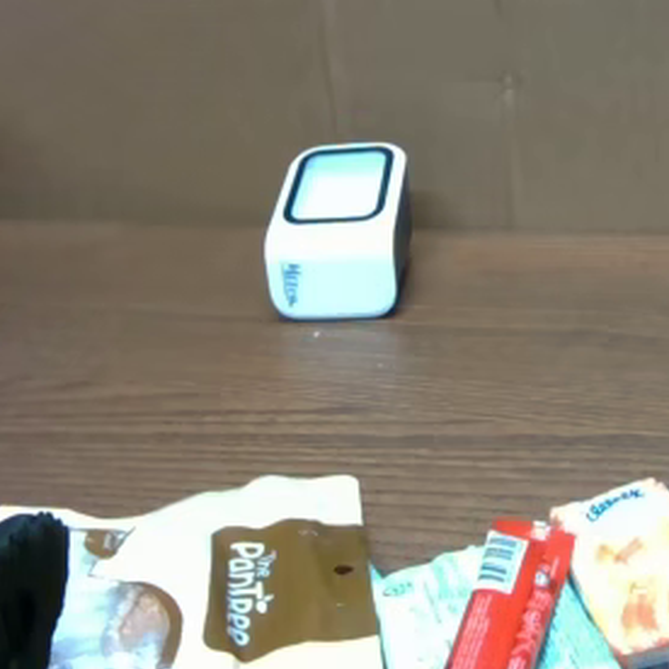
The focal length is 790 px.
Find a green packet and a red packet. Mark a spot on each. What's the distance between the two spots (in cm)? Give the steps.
Green packet: at (422, 592), depth ≈ 29.6 cm
Red packet: at (527, 556), depth ≈ 29.4 cm
Gap in the image plane ≈ 4.2 cm
Depth gap = 29.6 - 29.4 = 0.2 cm
Distance = √(gap in the image plane² + depth gap²) = √(4.2² + 0.2²) = 4.2 cm
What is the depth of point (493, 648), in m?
0.25
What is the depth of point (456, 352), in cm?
49.1
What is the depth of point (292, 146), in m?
0.69
